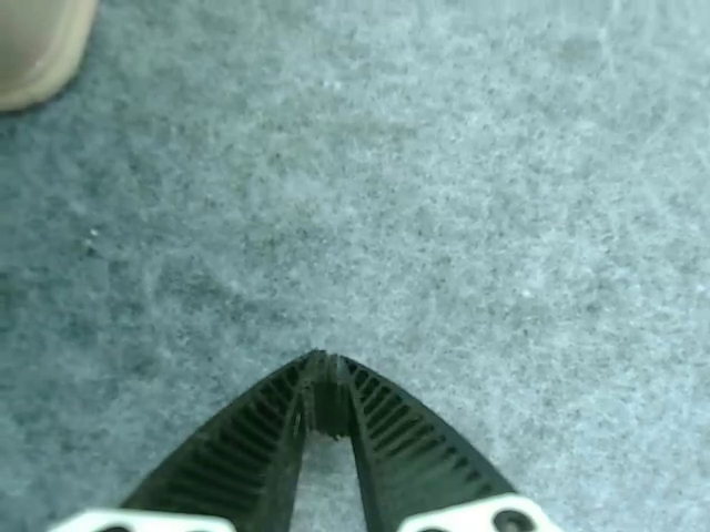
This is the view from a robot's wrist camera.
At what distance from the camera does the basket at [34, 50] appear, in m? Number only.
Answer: 0.113
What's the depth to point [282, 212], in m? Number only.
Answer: 0.127
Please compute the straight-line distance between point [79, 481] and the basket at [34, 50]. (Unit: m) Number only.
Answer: 0.100
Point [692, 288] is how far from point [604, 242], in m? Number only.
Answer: 0.029
